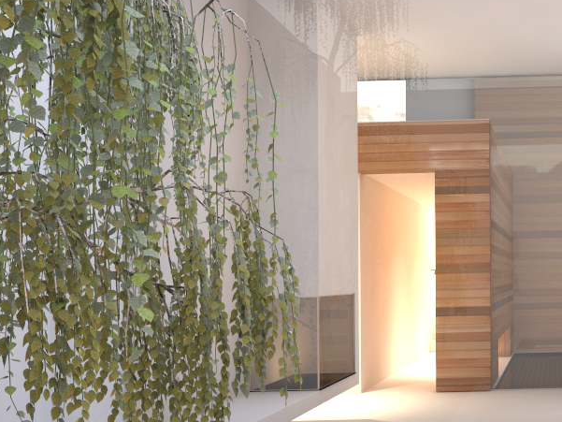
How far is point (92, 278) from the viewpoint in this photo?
5.68ft

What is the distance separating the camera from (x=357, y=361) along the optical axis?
13.0 feet

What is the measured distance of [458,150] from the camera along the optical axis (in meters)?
3.87

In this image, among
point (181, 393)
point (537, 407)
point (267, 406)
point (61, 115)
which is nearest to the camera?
point (61, 115)

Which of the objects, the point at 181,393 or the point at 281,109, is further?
the point at 281,109

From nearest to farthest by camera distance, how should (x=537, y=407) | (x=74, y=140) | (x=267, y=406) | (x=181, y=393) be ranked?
(x=74, y=140) < (x=181, y=393) < (x=537, y=407) < (x=267, y=406)

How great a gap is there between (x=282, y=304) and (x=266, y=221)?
208cm

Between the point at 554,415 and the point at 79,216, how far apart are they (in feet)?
8.52

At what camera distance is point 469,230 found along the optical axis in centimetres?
382

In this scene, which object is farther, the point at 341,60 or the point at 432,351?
the point at 341,60

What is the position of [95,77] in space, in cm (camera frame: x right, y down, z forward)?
(-31, -23, 157)

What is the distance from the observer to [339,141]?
407 cm

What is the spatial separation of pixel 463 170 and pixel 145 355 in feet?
7.39

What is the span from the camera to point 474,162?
384 centimetres

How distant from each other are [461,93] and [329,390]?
160 cm

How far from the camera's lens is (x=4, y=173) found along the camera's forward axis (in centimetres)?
189

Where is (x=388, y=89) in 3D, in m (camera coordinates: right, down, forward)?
(0.50, -0.61, 4.01)

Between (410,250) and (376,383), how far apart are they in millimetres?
679

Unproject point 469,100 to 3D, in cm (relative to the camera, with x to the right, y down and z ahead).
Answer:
(88, -56, 388)

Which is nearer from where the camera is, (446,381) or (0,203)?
(0,203)

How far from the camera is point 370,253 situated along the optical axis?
157 inches

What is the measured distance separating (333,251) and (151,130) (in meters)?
2.26

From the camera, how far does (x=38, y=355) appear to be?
164 centimetres
